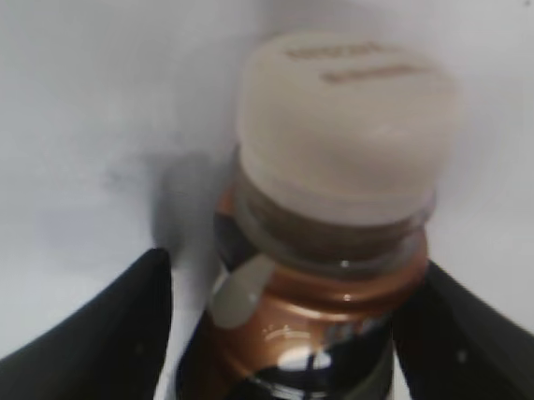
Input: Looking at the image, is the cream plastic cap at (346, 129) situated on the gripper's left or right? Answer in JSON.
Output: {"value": "right"}
